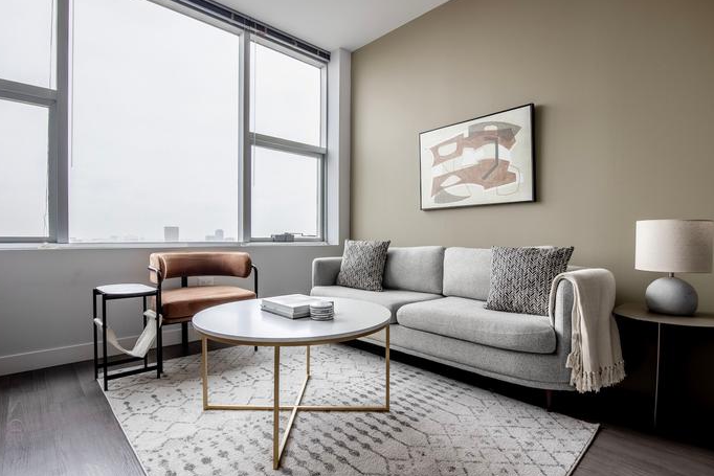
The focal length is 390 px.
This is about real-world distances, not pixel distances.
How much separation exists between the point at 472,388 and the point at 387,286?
1.30 m

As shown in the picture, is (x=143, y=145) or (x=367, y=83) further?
(x=367, y=83)

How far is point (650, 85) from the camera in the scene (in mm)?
2387

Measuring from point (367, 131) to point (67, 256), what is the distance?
298 cm

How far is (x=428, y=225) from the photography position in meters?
3.68

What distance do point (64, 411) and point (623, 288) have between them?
3271 mm

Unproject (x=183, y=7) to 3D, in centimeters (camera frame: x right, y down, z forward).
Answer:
(-154, -205, 344)

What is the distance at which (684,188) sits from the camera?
2.27m

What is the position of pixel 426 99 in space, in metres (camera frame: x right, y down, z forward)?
(0.66, -1.32, 3.69)

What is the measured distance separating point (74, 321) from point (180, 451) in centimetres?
174

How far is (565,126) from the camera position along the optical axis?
9.05ft

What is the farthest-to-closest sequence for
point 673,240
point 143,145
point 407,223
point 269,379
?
1. point 407,223
2. point 143,145
3. point 269,379
4. point 673,240

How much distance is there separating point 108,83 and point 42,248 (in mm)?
1375

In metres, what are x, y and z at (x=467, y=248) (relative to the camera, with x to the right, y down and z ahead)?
(0.88, 0.08, 3.10)

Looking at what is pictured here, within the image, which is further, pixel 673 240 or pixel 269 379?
pixel 269 379

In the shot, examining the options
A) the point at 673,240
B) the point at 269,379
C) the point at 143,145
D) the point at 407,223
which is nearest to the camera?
the point at 673,240

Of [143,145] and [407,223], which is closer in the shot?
[143,145]

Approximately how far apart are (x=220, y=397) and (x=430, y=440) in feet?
3.81

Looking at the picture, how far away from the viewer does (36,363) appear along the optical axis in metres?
2.59

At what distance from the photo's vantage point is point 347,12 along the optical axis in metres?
3.68

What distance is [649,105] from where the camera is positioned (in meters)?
2.39

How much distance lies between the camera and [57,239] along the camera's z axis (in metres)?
2.77

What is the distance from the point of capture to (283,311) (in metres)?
1.94
